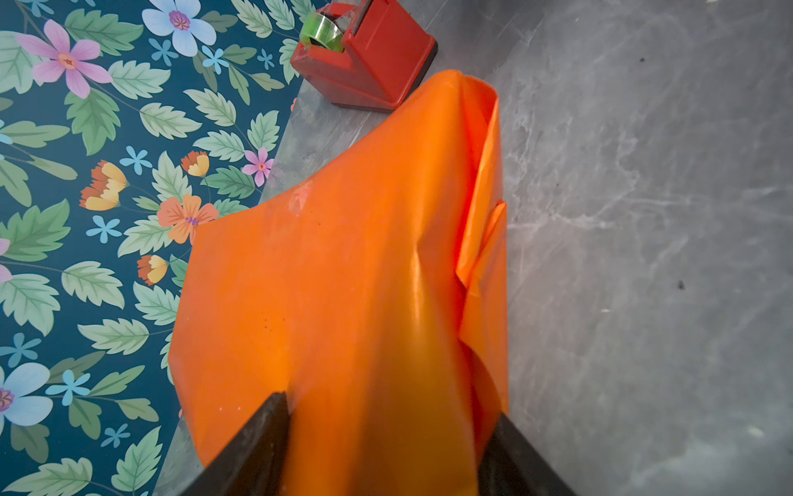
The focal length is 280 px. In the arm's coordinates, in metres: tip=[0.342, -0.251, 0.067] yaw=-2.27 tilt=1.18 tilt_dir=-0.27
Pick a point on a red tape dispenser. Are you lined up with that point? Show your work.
Red tape dispenser: at (364, 52)
Going straight down, the gripper lands at: (378, 412)
Offset right in the image ≈ -0.007 m
Offset up in the image ≈ 0.220 m
Image right, in the arm's axes = (cos(yaw), sin(yaw)) = (cos(-2.27), sin(-2.27)) = (-0.644, -0.765)
Image up, in the arm's axes = (-sin(yaw), cos(yaw)) = (0.765, -0.644)
Move = offset right × image right + offset up × image up = -0.007 × (-0.644, -0.765) + 0.220 × (0.765, -0.644) = (0.173, -0.136) m
Target = tip + move = (0.342, -0.251) + (0.173, -0.136) = (0.515, -0.387) m
Length of the move = √(0.173² + (-0.136)²) = 0.220 m
Lined up (within 0.02 m)? 0.220 ≥ 0.02, so no
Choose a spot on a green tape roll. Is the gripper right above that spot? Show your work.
Green tape roll: at (320, 32)
Going straight down, the gripper lands at: (378, 412)
Offset right in the image ≈ -0.046 m
Offset up in the image ≈ 0.284 m
Image right, in the arm's axes = (cos(yaw), sin(yaw)) = (cos(-2.27), sin(-2.27)) = (-0.644, -0.765)
Image up, in the arm's axes = (-sin(yaw), cos(yaw)) = (0.765, -0.644)
Move = offset right × image right + offset up × image up = -0.046 × (-0.644, -0.765) + 0.284 × (0.765, -0.644) = (0.247, -0.148) m
Target = tip + move = (0.342, -0.251) + (0.247, -0.148) = (0.589, -0.399) m
Length of the move = √(0.247² + (-0.148)²) = 0.288 m
Lined up (within 0.02 m)? 0.288 ≥ 0.02, so no
